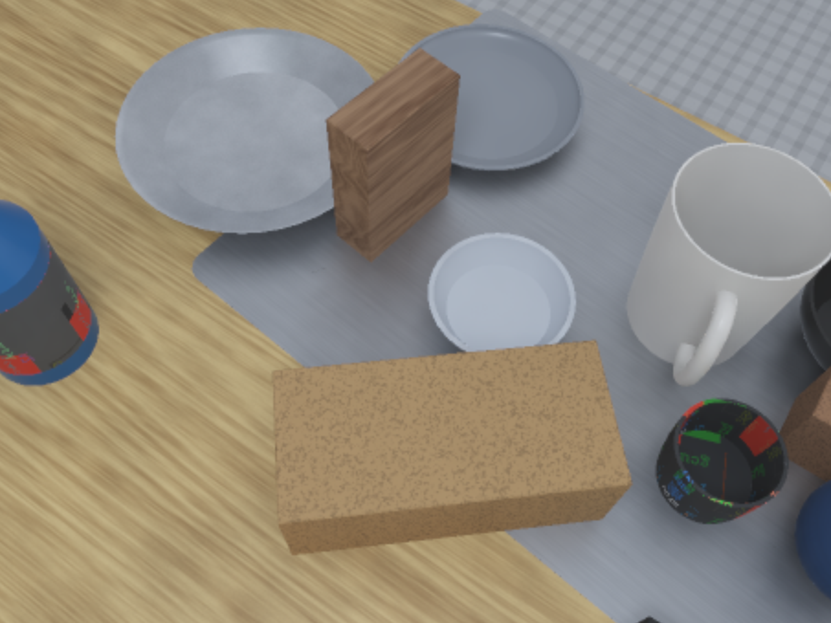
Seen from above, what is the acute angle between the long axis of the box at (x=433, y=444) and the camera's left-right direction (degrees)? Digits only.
7
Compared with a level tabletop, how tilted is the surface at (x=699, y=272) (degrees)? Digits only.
88
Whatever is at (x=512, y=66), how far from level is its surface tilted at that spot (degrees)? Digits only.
1
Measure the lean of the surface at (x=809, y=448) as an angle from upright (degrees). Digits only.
0
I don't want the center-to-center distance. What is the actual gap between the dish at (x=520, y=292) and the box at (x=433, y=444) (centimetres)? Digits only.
1.1
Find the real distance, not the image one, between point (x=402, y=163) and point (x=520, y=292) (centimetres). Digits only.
10.7
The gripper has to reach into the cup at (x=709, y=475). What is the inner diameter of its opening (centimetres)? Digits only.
5.2
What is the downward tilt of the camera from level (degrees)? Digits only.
61
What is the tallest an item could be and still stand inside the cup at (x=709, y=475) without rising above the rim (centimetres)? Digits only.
3.6
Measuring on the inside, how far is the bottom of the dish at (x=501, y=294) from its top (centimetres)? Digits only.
1.8
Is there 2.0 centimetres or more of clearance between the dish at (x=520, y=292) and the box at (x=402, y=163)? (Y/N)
Y
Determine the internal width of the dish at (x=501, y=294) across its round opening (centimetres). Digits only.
7.9
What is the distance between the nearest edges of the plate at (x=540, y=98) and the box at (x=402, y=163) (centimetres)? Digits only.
1.0
